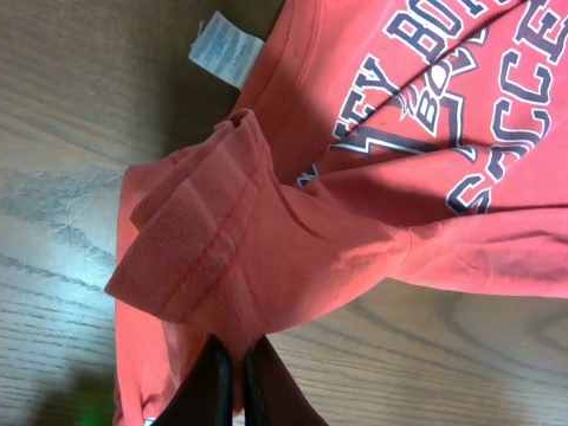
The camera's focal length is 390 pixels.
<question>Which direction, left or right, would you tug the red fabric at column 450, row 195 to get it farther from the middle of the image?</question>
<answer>Right</answer>
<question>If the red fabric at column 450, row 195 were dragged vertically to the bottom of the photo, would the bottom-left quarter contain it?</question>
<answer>No</answer>
